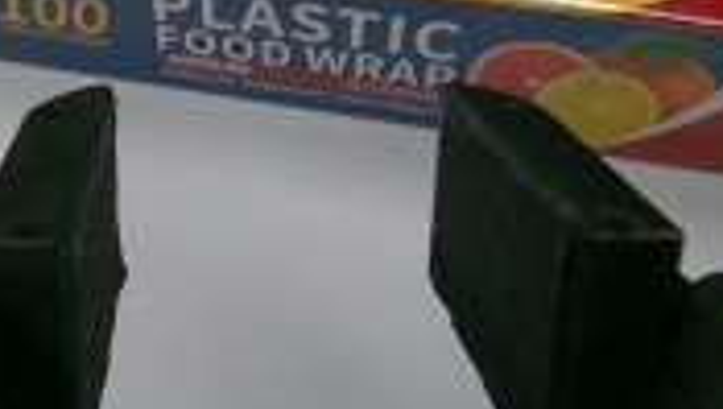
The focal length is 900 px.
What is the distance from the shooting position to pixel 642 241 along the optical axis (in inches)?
2.97

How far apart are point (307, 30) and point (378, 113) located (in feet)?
0.122

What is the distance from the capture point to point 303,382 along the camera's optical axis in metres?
0.224

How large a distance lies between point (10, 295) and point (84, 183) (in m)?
0.013

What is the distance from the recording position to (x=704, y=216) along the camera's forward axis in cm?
26.4

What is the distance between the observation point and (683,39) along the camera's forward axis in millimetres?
232

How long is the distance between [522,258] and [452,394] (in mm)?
147

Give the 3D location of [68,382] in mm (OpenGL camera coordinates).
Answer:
(-24, -15, -72)

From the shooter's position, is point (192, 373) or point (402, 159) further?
point (402, 159)

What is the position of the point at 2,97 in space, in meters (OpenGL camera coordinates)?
(-0.112, 0.033, -0.266)

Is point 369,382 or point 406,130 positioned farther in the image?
point 406,130

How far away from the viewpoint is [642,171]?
27.1 cm

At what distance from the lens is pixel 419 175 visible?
10.37 inches

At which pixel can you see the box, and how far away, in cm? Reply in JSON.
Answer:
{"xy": [444, 10], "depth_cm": 23.4}

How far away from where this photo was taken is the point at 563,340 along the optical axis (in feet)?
0.262

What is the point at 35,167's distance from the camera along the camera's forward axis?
0.260 ft

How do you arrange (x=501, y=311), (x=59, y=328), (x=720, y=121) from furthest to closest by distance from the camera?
(x=720, y=121) → (x=501, y=311) → (x=59, y=328)

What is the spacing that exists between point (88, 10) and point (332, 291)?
0.106m
